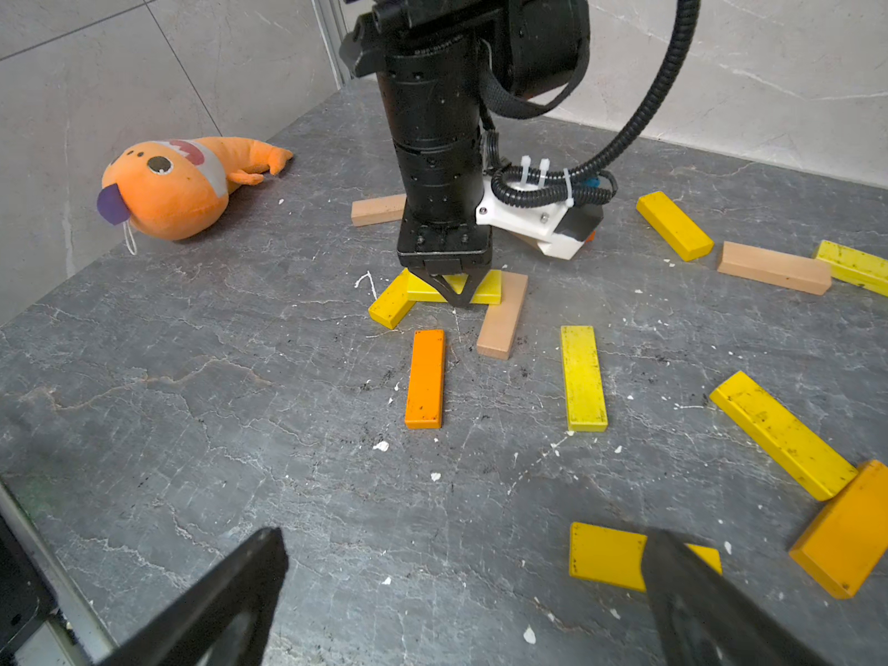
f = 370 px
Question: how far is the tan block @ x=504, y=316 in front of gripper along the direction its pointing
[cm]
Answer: 26.0 cm along the approach axis.

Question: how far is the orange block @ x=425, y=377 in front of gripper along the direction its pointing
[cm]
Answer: 21.3 cm along the approach axis.

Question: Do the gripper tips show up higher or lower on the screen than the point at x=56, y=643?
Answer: In the photo, the gripper tips appear higher than the point at x=56, y=643.

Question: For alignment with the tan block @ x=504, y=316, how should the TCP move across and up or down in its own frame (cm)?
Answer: The gripper should go 3.1 cm right and 5.7 cm down.

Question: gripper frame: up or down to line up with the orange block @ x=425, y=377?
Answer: It's down in the gripper's frame.

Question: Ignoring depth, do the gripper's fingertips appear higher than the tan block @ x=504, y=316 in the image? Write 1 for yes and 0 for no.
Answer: 0.

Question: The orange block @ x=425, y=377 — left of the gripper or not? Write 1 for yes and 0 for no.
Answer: 1

